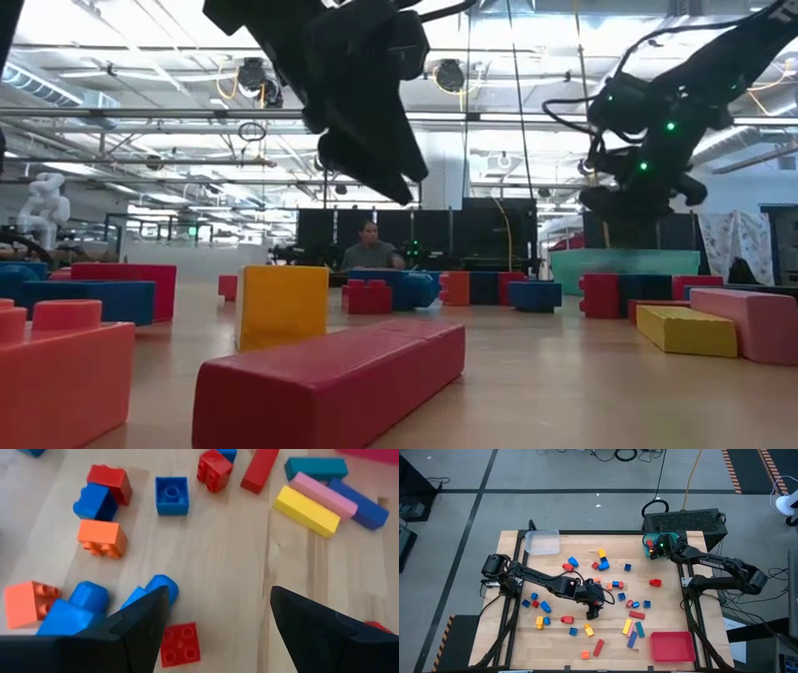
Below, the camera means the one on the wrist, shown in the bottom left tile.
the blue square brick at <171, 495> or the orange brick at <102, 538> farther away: blue square brick
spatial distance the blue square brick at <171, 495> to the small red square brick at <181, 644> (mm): 144
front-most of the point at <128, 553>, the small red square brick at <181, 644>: small red square brick at <181, 644>
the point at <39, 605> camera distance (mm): 152
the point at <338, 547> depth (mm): 227
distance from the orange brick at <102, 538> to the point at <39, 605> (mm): 69
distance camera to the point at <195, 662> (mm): 178
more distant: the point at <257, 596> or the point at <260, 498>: point at <260, 498>
